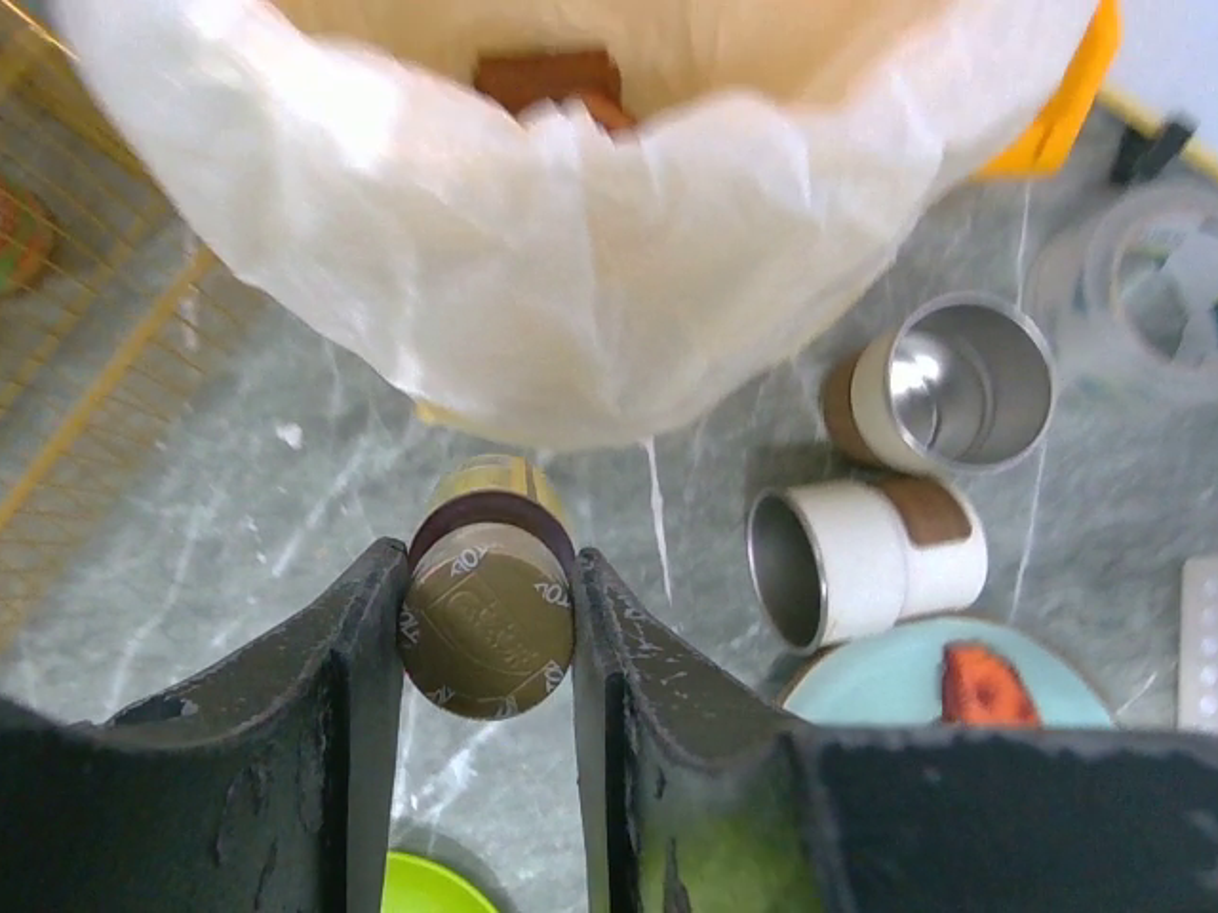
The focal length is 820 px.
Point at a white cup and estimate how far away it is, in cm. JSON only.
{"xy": [870, 560], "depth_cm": 35.0}
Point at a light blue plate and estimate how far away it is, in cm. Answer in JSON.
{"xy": [870, 685], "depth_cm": 40.7}
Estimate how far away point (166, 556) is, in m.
0.400
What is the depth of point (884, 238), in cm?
19.2
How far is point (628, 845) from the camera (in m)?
0.081
